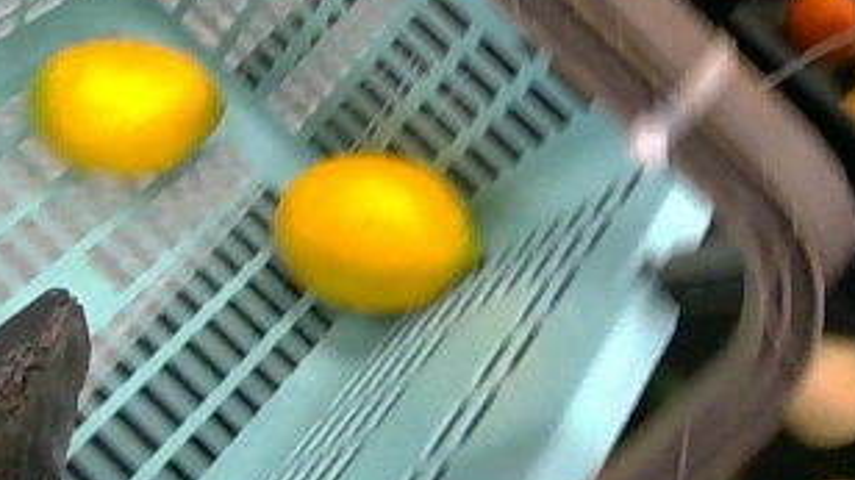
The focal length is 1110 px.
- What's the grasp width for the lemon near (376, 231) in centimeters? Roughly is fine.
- ~8cm.
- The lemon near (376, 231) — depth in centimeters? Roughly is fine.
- ~46cm.
